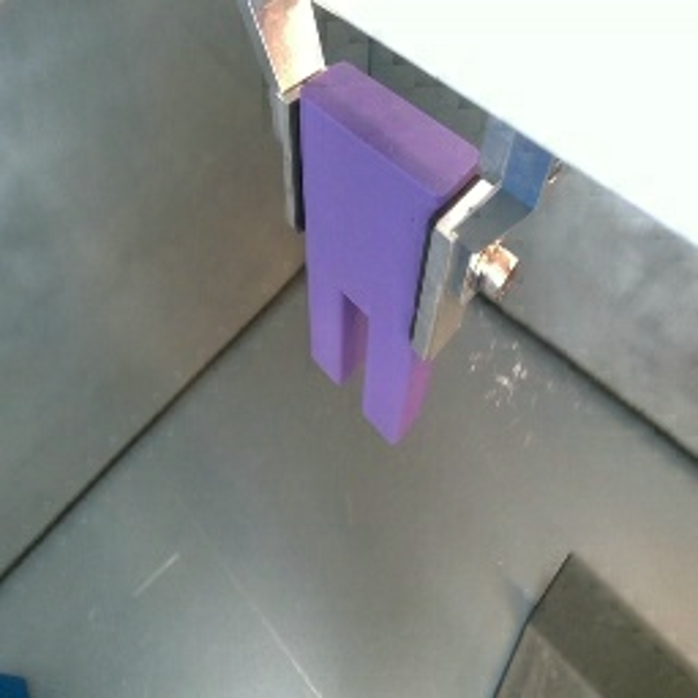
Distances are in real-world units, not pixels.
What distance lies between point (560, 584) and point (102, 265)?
317 mm

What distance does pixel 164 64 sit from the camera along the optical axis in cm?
30.0

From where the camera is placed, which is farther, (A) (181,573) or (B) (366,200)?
(A) (181,573)

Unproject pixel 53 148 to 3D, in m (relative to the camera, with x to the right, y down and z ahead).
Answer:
(-0.180, -0.095, 0.264)

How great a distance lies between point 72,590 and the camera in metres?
0.260

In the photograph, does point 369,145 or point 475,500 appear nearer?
point 369,145

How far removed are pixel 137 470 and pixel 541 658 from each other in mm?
269

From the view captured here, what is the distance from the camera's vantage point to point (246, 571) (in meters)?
0.266

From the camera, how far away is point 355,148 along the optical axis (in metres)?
0.124

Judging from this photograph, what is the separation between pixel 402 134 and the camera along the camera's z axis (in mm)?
124

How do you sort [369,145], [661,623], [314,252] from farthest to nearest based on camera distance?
1. [661,623]
2. [314,252]
3. [369,145]

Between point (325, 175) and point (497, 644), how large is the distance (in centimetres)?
22.4

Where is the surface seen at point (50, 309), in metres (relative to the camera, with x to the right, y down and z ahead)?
(-0.183, -0.020, 0.266)

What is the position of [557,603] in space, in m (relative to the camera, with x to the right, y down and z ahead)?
(0.122, 0.106, 0.237)

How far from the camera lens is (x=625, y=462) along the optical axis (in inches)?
11.71

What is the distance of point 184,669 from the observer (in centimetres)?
24.2

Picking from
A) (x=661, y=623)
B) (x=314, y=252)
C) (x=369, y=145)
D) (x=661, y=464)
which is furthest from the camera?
(x=661, y=464)

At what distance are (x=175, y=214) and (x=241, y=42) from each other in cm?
11.7

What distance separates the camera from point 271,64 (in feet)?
0.428

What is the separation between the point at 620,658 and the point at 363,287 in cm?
20.9

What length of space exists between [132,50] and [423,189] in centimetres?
26.8

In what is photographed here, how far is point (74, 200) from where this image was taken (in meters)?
0.272

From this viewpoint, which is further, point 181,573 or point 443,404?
point 443,404
